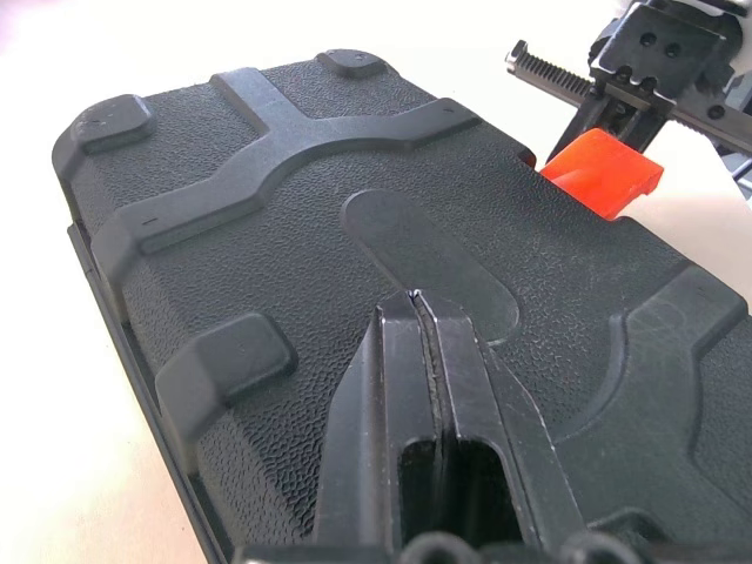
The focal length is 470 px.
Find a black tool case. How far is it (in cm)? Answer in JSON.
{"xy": [384, 341], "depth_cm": 7.2}
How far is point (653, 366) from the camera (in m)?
0.110
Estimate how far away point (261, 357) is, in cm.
10.4
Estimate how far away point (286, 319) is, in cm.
11.3
